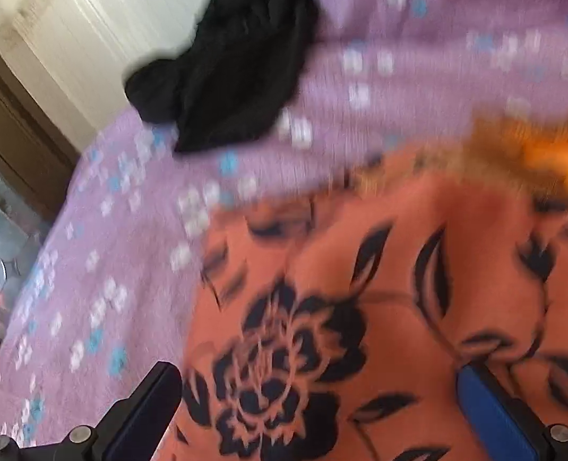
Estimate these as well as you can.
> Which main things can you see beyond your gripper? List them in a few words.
Orange floral cloth, black cloth, purple floral sheet
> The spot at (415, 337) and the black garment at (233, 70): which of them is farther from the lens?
The black garment at (233, 70).
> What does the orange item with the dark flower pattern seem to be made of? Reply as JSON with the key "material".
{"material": "fabric"}
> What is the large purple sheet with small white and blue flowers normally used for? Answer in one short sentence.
It is normally used to cover a bed or another surface.
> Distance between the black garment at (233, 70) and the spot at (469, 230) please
11.9 in.
